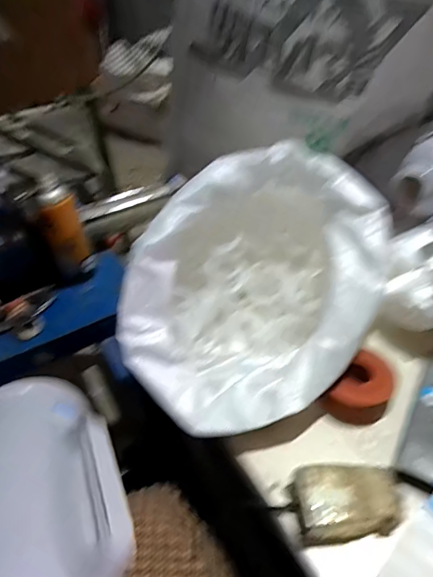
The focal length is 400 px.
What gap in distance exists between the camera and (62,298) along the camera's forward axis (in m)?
0.663

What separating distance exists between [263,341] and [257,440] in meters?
0.150

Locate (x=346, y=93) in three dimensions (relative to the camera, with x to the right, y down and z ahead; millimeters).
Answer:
(241, -359, 744)

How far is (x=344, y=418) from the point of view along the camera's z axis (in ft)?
1.765

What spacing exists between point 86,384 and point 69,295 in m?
0.814

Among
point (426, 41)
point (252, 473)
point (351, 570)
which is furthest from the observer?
point (426, 41)

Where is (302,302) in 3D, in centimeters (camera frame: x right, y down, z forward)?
(12.6, 2.1, 59.2)

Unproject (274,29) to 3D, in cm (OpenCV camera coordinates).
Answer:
(9.7, -43.3, 67.3)

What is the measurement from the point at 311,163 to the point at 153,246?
254 millimetres

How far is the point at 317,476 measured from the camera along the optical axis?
431mm

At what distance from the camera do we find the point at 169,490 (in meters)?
0.521

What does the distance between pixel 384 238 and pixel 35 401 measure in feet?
1.580

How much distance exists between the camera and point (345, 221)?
1.795 feet

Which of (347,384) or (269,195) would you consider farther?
(269,195)

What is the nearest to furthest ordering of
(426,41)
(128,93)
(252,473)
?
(252,473) → (426,41) → (128,93)

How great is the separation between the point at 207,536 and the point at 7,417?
10.67 inches

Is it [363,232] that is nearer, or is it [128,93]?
[363,232]

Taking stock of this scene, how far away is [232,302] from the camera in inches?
25.47

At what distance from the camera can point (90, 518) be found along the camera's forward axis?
0.342m

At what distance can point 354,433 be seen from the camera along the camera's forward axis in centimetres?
52.3

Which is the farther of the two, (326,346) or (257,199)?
(257,199)

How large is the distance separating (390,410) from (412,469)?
0.093 m

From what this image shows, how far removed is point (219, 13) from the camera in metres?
0.709
